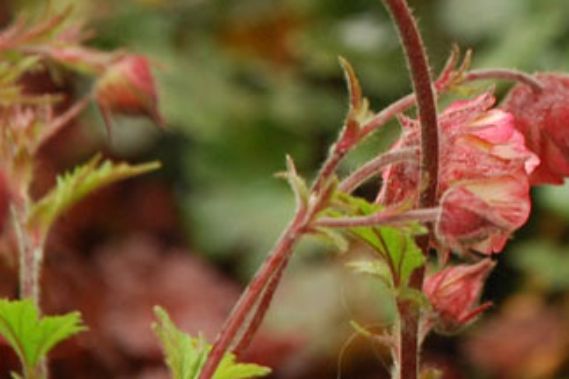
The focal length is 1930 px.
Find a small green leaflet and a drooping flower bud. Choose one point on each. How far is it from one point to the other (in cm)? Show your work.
Small green leaflet: pixel (79, 188), depth ≈ 27.9 cm
Drooping flower bud: pixel (471, 176), depth ≈ 25.3 cm
Difference in the image plane ≈ 5.6 cm
Depth difference = 27.9 - 25.3 = 2.6 cm
Straight-line distance = √(difference in the image plane² + depth difference²) = √(5.6² + 2.6²) = 6.2 cm
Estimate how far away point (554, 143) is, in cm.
26.8
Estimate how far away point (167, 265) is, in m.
0.504
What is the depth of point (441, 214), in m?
0.245
